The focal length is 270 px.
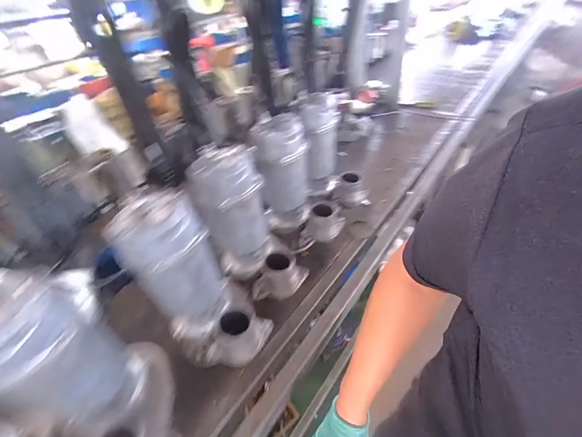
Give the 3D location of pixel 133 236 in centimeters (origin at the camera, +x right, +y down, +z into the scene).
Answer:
(-23.8, 2.7, 41.3)

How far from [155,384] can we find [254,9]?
833 mm

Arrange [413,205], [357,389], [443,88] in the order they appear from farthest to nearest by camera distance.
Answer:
[443,88] → [413,205] → [357,389]

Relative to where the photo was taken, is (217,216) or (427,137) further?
(427,137)

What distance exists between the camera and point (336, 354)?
133.3cm

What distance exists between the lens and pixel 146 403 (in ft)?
1.584

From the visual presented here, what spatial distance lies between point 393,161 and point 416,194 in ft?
0.768

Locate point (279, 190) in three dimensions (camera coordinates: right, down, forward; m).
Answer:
(-0.031, -0.073, 0.720)

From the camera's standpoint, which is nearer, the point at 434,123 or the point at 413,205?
the point at 413,205

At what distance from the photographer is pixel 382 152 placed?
4.387 ft

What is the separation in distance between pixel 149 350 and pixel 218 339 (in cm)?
17.9

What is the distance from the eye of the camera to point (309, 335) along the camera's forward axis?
27.82 inches

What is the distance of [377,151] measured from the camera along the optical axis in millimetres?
1329

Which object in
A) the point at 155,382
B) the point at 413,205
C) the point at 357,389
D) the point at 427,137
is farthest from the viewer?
the point at 427,137

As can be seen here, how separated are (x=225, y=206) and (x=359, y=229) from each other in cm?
50.1

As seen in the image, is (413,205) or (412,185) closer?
(413,205)

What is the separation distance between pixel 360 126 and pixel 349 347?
110.9cm

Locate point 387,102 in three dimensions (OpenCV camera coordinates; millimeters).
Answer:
(597, -716, 1684)

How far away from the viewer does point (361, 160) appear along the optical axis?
128.6 cm

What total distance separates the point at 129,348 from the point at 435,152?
4.260 ft

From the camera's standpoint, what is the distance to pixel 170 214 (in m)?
0.447

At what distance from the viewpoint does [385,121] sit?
148.3 centimetres

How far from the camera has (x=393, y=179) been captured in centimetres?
110.7
